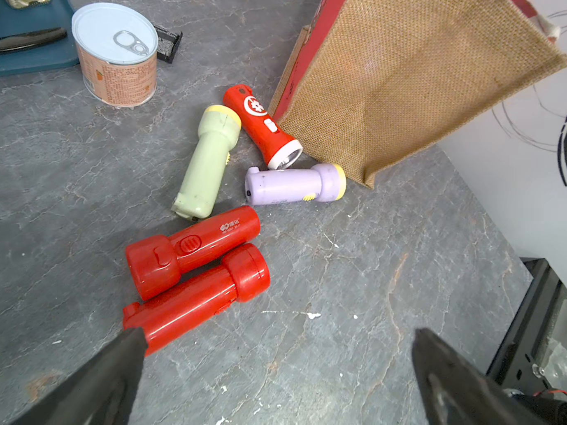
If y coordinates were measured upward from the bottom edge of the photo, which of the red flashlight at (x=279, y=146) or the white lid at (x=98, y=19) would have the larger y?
the white lid

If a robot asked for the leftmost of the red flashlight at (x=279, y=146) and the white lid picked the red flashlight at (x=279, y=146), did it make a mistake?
yes

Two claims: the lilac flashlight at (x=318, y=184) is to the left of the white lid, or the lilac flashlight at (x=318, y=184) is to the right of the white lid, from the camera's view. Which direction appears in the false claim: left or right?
left

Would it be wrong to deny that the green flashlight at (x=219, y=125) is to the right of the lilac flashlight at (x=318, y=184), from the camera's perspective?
no

